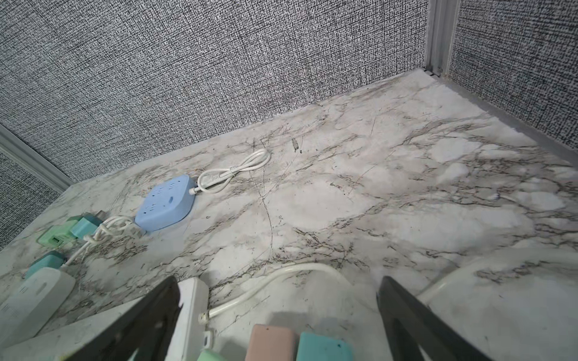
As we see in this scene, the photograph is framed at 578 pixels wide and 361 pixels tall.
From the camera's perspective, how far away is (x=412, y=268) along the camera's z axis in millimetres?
194

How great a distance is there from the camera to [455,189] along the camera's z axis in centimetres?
23.3

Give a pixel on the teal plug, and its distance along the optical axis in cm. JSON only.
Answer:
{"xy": [325, 347], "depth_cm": 15.9}

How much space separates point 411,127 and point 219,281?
36.2cm

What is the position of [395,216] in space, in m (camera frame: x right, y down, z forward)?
(0.132, 0.045, 0.235)

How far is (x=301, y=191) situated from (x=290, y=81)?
0.923 feet

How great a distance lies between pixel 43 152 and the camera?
65.7cm

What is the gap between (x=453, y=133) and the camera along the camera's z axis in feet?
0.964

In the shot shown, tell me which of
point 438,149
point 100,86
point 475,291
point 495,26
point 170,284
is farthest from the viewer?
point 100,86

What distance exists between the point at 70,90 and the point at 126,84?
16.1 centimetres

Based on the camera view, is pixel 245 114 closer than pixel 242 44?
No

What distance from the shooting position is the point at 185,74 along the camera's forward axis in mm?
483

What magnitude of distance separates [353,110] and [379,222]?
25.9cm

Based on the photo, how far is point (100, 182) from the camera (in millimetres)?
655

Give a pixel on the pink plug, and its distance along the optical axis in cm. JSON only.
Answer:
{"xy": [272, 342], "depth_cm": 17.3}

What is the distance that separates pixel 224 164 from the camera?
457mm

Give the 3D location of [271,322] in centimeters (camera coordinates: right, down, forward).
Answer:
(-1.0, 13.9, 20.4)

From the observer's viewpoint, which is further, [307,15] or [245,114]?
[245,114]

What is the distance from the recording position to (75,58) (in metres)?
0.476
